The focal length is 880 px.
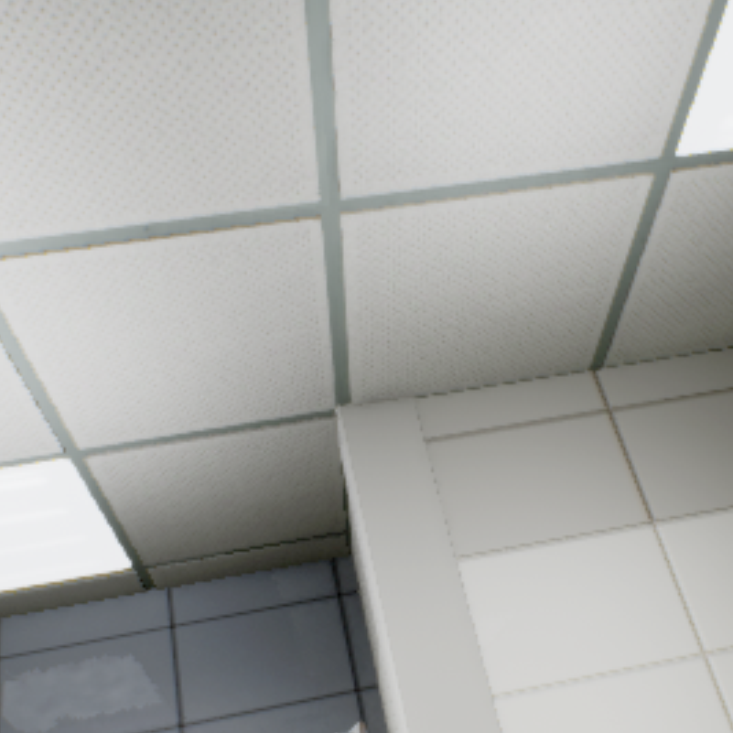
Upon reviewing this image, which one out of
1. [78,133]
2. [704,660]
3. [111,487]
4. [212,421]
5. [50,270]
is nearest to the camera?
[78,133]

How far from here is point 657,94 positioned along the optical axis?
247 cm

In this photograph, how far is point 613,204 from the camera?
277cm

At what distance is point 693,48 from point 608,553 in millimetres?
1585

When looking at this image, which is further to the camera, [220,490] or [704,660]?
[220,490]

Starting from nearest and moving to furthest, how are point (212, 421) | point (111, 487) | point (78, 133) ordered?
point (78, 133) → point (212, 421) → point (111, 487)

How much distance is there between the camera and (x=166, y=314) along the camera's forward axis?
2.79 meters

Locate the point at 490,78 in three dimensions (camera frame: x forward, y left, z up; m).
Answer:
(2.34, -0.32, 0.71)

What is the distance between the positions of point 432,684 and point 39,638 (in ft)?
7.52

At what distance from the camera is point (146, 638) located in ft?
13.5

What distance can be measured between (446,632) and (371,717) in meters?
1.31

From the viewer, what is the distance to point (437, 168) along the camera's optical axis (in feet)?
8.32

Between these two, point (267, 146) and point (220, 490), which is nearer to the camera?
point (267, 146)

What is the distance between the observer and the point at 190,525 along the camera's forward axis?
382 cm

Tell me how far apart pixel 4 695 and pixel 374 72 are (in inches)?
128

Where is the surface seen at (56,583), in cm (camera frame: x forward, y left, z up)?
(403, 143, -102)

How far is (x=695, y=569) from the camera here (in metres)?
2.94

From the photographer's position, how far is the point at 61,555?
3820mm

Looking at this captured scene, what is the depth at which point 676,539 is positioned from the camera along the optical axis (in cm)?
301

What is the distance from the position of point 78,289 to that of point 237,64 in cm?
85

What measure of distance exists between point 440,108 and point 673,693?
1904 mm

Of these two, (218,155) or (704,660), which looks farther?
(704,660)

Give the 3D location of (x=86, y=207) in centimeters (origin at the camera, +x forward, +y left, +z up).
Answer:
(243, 73, 39)
